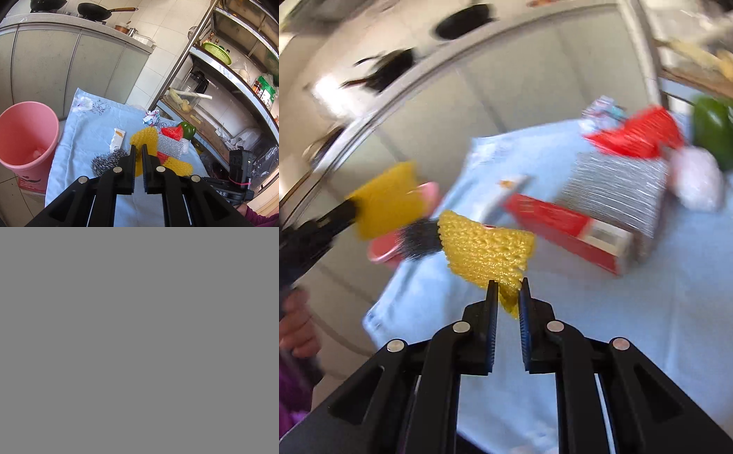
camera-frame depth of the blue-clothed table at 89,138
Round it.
0.26 metres
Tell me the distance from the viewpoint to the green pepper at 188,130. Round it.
0.42 metres
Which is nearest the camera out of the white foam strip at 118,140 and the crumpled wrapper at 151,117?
the white foam strip
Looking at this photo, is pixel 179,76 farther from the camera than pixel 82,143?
yes
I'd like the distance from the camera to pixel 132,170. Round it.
0.08 metres
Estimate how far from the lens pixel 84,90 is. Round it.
0.77 metres
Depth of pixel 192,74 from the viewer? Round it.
0.75 metres
